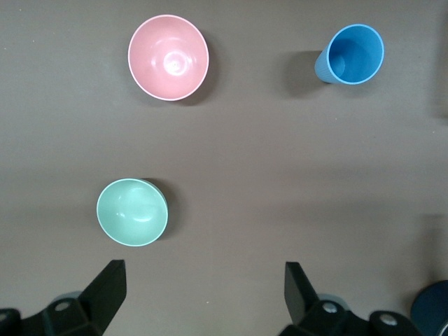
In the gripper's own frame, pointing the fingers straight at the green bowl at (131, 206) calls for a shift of 18 cm left and 6 cm down.
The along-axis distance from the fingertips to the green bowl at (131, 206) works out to 39 cm.
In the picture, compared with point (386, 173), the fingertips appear lower.
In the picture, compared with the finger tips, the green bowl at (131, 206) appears higher.
